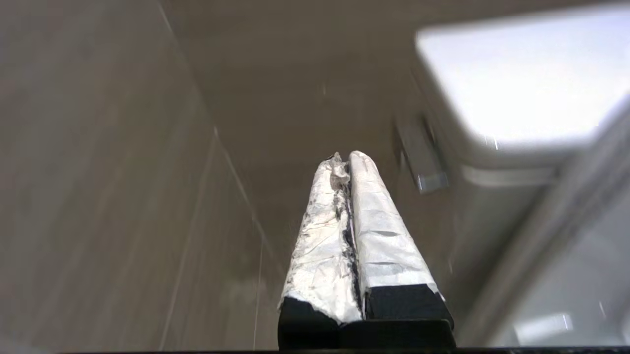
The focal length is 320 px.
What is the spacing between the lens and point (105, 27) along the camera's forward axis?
0.280 m

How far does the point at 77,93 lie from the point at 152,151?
0.328 ft

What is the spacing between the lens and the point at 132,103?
306 millimetres

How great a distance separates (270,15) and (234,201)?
31.2 centimetres

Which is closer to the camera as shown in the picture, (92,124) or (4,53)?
(4,53)

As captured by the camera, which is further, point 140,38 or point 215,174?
point 215,174

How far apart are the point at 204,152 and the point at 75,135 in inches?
9.23

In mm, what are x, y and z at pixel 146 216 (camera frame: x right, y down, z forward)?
(-165, 33, 311)

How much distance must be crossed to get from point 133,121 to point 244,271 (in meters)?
0.361

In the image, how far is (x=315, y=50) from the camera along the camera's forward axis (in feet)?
1.413

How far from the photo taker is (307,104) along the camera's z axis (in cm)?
49.2

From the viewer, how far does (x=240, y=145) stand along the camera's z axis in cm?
53.5

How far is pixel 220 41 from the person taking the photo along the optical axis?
0.409 m

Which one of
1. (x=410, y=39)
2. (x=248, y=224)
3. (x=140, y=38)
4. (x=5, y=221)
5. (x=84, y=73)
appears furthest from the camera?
(x=248, y=224)

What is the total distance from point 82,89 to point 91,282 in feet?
0.488

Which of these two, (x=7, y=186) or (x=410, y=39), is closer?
(x=7, y=186)

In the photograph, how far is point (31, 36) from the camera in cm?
20.8

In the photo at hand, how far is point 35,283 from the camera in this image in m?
0.191

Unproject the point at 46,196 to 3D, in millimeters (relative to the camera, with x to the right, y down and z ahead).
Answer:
(-176, 9, 205)

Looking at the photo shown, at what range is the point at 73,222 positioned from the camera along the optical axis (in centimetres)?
22.3

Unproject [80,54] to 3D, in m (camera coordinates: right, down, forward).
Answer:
(-0.185, -0.101, 0.248)

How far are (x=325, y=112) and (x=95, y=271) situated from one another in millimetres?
369

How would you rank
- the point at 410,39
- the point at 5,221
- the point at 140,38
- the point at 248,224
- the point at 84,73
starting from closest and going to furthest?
1. the point at 5,221
2. the point at 84,73
3. the point at 140,38
4. the point at 410,39
5. the point at 248,224
